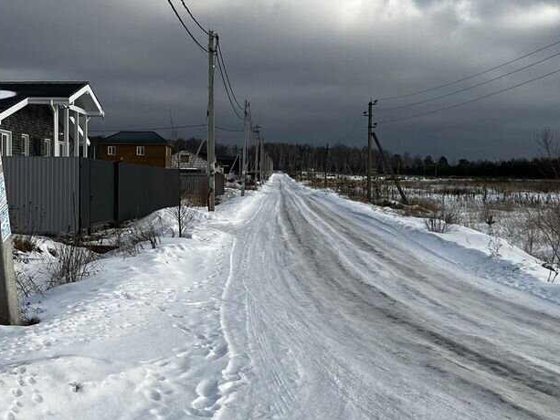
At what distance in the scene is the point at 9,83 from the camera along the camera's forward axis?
29.1 metres

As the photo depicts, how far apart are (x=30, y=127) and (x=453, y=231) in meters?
16.0

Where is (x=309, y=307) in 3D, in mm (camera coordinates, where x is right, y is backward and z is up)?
(386, -9197, -1317)

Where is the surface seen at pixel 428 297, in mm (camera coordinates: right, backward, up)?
(2249, -10364, -1311)

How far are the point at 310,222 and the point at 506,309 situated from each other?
52.9 ft

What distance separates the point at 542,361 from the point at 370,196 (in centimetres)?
4237

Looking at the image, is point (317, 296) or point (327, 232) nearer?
point (317, 296)

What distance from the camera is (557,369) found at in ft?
21.4

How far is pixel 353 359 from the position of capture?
661 cm

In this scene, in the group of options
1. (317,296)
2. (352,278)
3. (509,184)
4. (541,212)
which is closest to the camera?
(317,296)

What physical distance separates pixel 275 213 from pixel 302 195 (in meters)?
25.3

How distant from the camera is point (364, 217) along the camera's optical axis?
29.2 meters

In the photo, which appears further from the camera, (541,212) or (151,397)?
(541,212)

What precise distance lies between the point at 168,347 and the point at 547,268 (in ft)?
30.3

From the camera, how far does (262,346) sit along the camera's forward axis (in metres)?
6.92

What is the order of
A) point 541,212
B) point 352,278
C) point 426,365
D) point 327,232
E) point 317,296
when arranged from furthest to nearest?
point 541,212 → point 327,232 → point 352,278 → point 317,296 → point 426,365

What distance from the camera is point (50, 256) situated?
13.0 metres

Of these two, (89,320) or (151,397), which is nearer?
(151,397)

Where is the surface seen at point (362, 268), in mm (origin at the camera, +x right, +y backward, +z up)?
(1595, -13236, -1139)

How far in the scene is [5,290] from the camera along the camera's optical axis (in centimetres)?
654

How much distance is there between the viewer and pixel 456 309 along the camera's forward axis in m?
9.48

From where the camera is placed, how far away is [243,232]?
2057 cm

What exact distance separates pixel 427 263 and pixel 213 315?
23.9 ft
